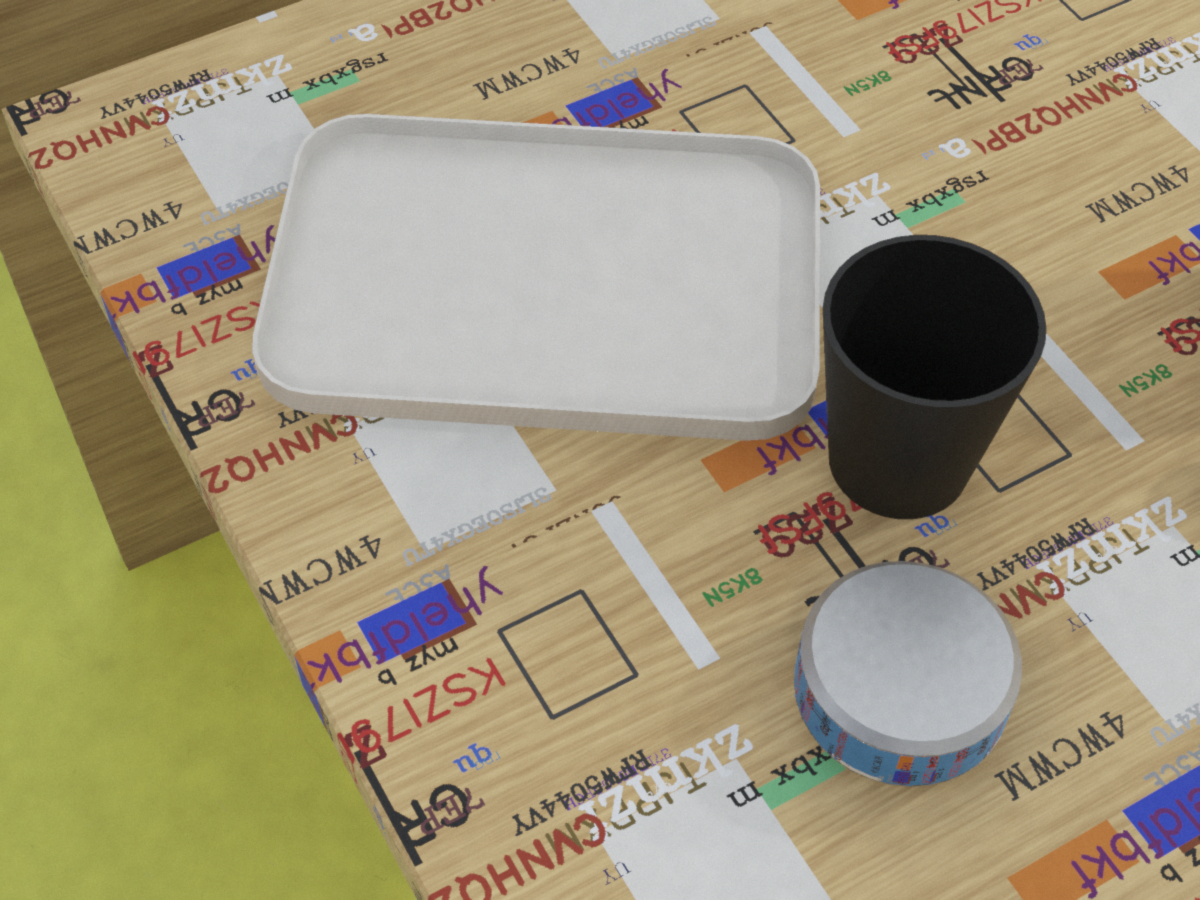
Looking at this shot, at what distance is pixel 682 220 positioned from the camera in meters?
0.86

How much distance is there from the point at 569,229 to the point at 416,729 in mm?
267

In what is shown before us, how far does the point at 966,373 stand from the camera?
76.8 cm

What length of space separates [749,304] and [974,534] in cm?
15.2

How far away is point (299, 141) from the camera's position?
2.940 ft

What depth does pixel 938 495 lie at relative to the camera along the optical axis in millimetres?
753

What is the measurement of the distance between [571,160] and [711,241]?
0.279ft

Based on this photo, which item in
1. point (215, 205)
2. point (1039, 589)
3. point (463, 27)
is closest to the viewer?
point (1039, 589)

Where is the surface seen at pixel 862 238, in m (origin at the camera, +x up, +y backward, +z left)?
(0.101, -0.861, -0.125)

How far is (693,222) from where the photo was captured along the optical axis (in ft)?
2.83

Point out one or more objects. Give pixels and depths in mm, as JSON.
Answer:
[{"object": "cup", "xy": [923, 348], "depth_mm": 773}]

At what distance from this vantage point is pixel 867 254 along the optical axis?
0.73 m

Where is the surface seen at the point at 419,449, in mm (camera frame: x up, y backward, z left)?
(0, -789, 79)

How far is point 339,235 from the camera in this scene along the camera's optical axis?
2.809ft

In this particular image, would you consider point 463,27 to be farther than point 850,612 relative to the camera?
Yes

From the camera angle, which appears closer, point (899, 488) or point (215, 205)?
point (899, 488)

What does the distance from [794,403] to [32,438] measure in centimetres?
111.8

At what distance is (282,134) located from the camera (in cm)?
89.9
